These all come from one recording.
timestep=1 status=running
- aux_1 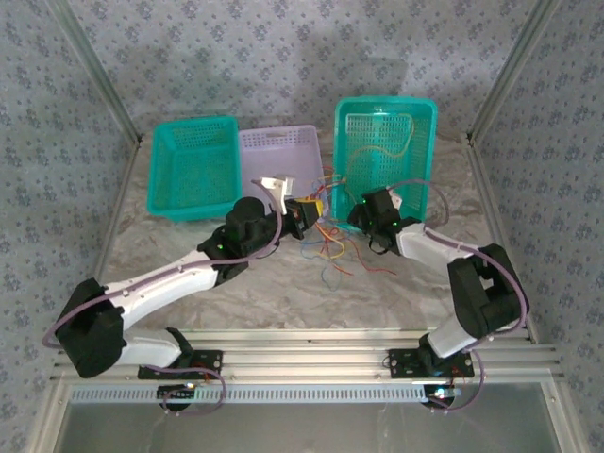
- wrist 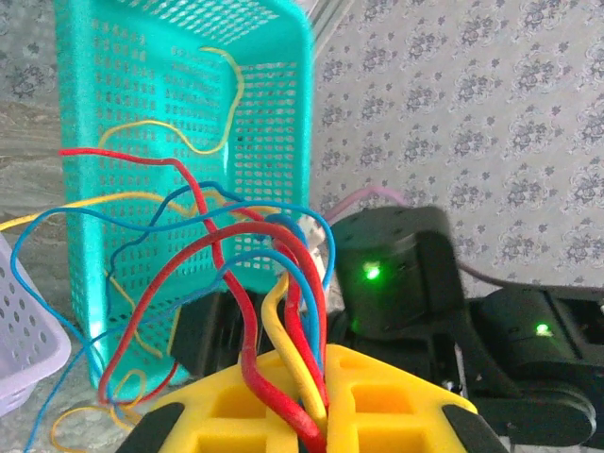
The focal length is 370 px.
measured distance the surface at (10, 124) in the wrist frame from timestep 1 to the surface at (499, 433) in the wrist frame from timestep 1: 22.7 inches
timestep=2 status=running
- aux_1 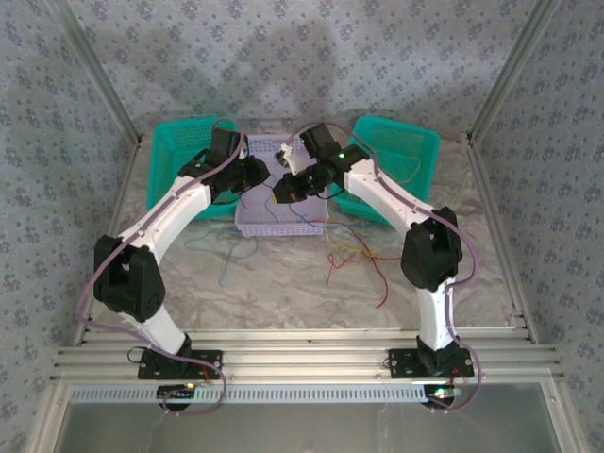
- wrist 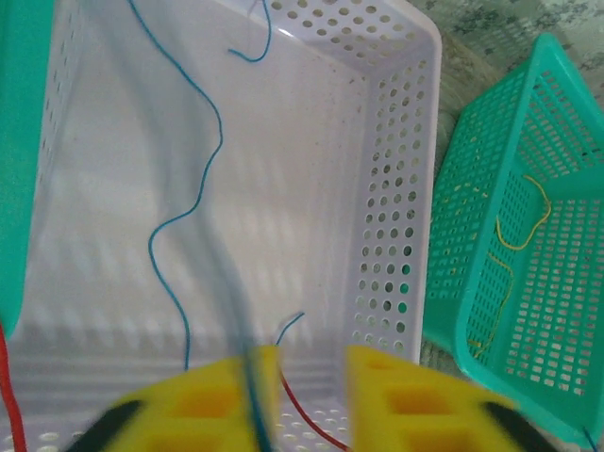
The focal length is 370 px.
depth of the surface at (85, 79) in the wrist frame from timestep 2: 9.2 inches
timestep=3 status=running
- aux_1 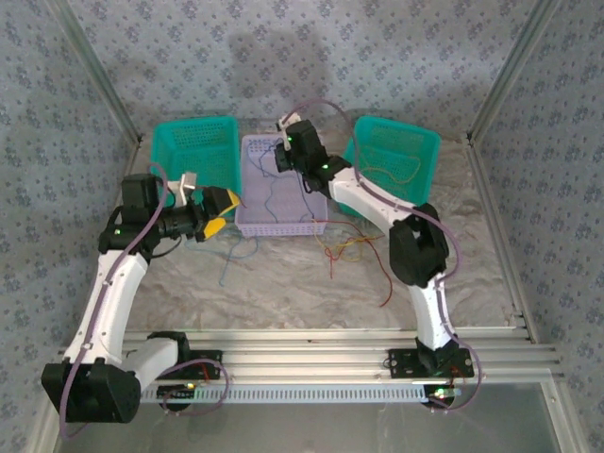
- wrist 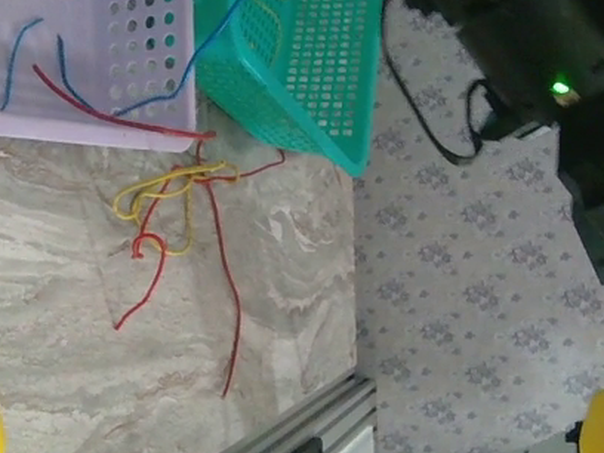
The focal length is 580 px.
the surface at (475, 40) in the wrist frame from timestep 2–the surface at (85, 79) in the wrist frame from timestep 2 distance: 17.4 inches
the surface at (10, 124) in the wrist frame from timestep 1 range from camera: 17.6 inches
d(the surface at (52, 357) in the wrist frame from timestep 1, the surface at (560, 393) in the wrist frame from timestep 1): 11.3 inches
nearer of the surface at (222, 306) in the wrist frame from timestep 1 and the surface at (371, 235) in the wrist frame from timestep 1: the surface at (371, 235) in the wrist frame from timestep 1
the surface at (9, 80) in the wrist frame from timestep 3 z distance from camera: 13.3 inches
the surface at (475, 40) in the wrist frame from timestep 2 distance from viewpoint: 18.1 inches
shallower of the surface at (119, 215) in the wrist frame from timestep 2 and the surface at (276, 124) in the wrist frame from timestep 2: the surface at (119, 215) in the wrist frame from timestep 2
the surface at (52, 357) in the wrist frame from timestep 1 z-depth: 9.1 inches
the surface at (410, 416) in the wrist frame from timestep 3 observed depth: 35.1 inches
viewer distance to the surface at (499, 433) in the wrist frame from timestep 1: 7.4 inches
